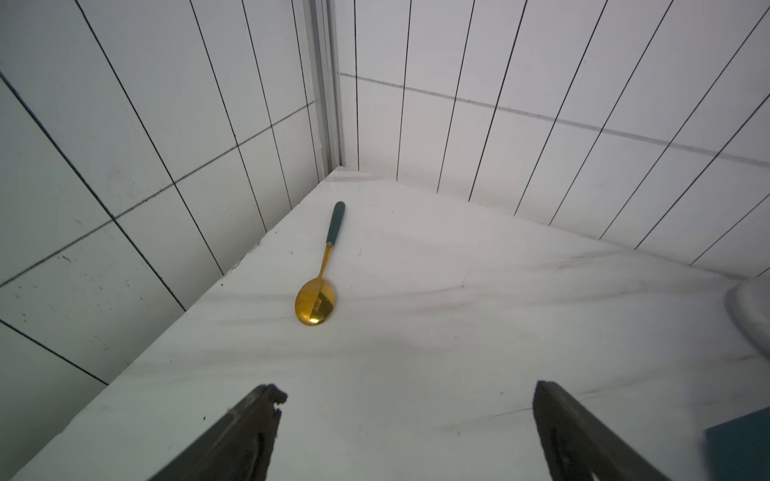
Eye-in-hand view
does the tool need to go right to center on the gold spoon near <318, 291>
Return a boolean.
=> False
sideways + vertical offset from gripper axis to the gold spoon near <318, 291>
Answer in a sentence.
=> The gripper should go 8.1 centimeters to the left and 8.6 centimeters down.
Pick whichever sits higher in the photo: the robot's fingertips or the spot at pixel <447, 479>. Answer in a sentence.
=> The robot's fingertips are higher in the photo.
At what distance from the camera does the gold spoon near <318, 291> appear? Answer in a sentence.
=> It's 28.6 centimeters away.
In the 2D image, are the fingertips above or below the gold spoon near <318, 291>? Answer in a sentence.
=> The fingertips appear below the gold spoon near <318, 291> in the 2D image.
